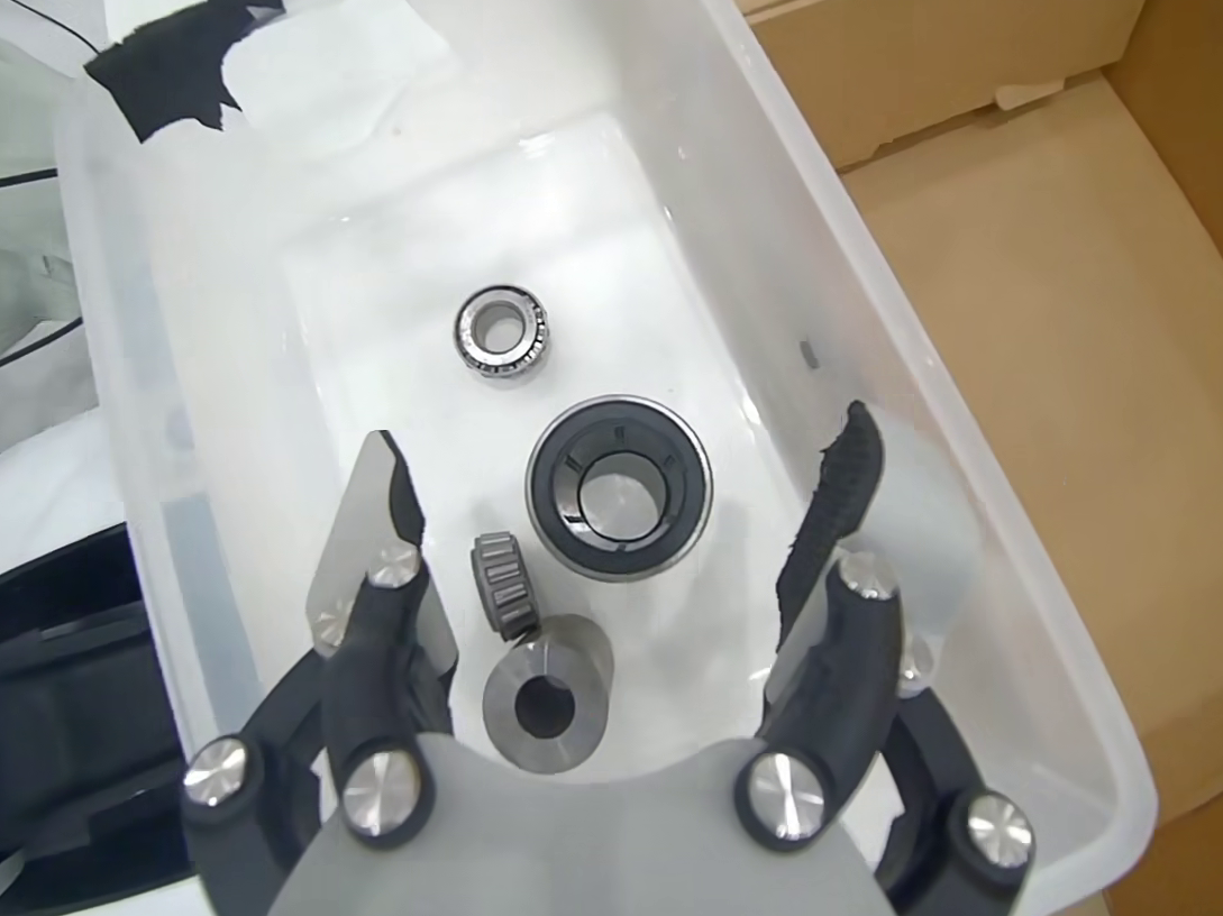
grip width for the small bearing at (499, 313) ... 3.7 centimeters.
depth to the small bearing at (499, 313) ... 21.7 centimeters.
